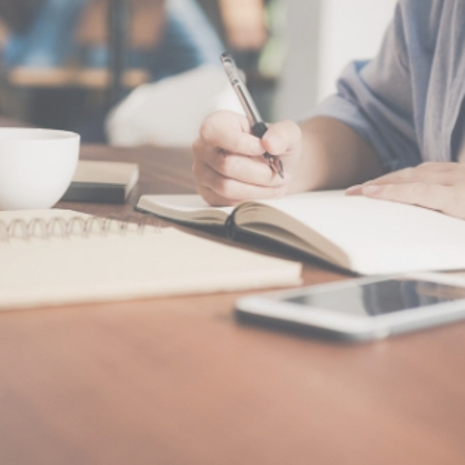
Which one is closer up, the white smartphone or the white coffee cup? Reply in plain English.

The white smartphone is nearer.

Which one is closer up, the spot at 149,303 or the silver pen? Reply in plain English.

The spot at 149,303 is nearer.

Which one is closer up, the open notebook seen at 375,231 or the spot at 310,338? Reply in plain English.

The spot at 310,338 is nearer.

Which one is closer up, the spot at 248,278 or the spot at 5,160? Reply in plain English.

The spot at 248,278 is nearer.

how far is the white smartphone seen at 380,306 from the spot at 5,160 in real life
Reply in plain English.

About 305 millimetres, straight-line.

